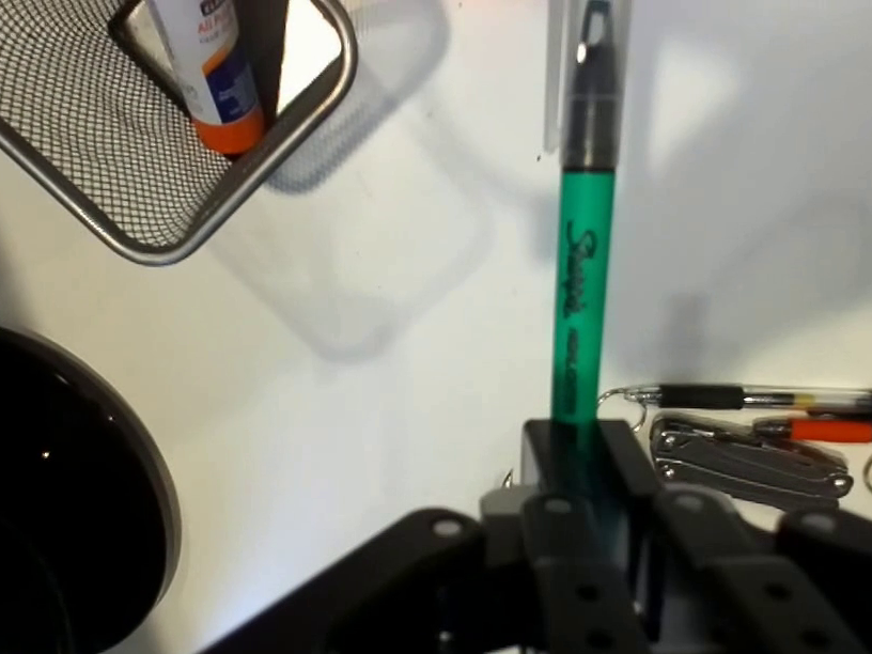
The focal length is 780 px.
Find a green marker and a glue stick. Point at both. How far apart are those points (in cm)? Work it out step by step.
Green marker: pixel (589, 151), depth ≈ 14.8 cm
Glue stick: pixel (200, 30), depth ≈ 25.5 cm
Offset in the image plane ≈ 12.8 cm
Depth offset = 25.5 − 14.8 = 10.7 cm
Total distance = √(offset in the image plane² + depth offset²) = √(12.8² + 10.7²) = 16.7 cm
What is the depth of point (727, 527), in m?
0.122
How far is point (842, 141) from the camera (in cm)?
32.2
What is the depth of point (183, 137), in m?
0.304
